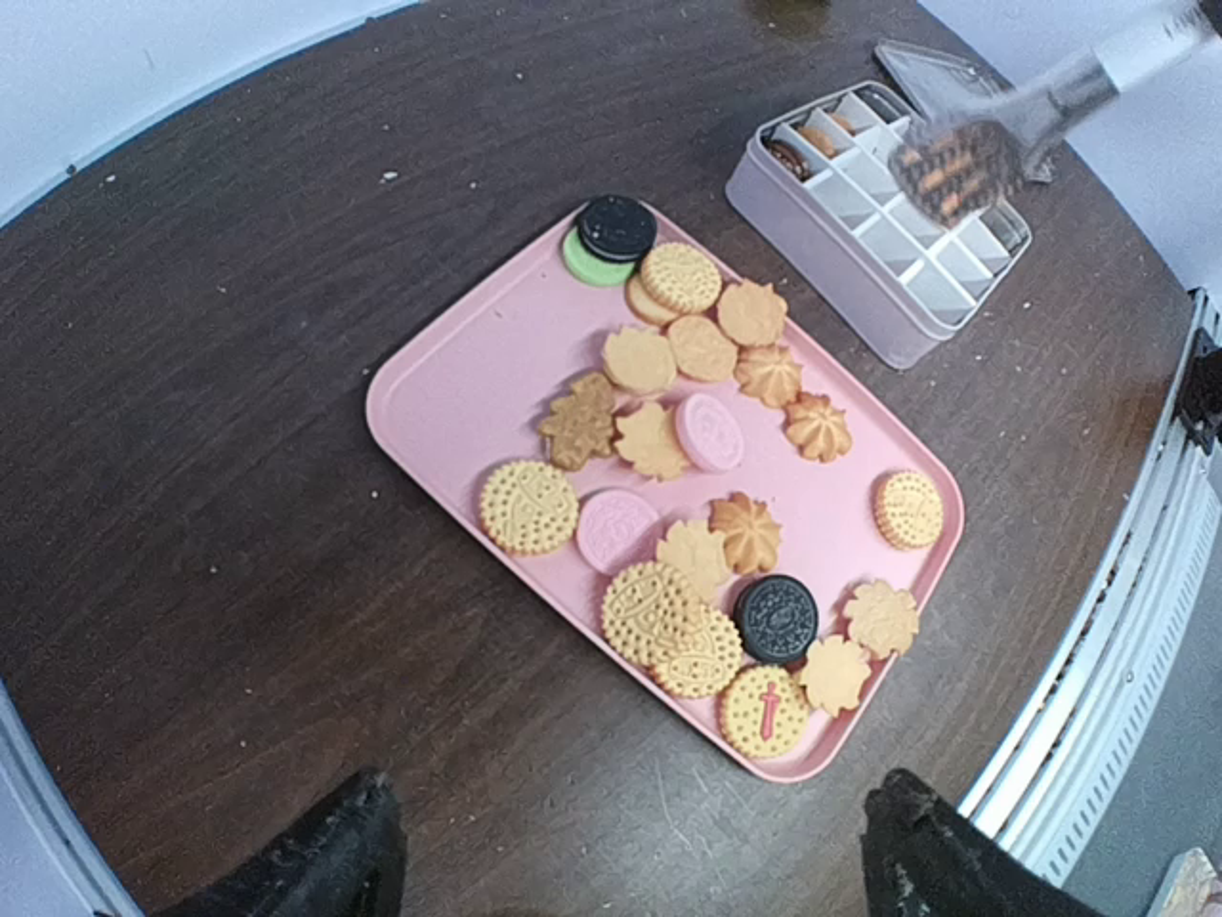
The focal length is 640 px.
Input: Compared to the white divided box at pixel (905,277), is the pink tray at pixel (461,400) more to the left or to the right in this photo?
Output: left
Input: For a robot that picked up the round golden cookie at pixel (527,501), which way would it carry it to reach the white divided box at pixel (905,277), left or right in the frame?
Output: right
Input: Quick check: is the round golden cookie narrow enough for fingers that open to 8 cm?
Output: Yes
